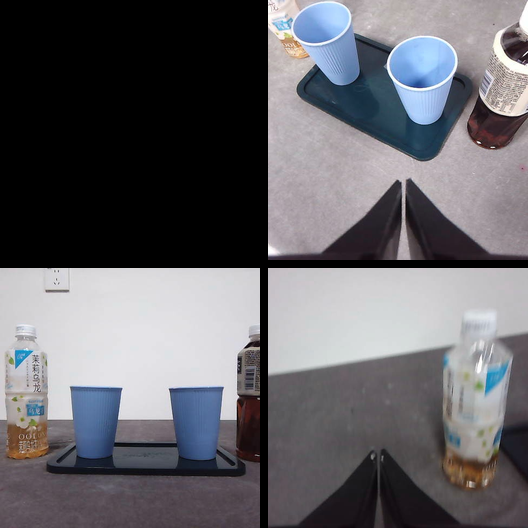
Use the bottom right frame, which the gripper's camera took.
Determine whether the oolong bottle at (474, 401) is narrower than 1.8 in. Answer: no
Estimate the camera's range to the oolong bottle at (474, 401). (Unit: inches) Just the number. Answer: 9.0
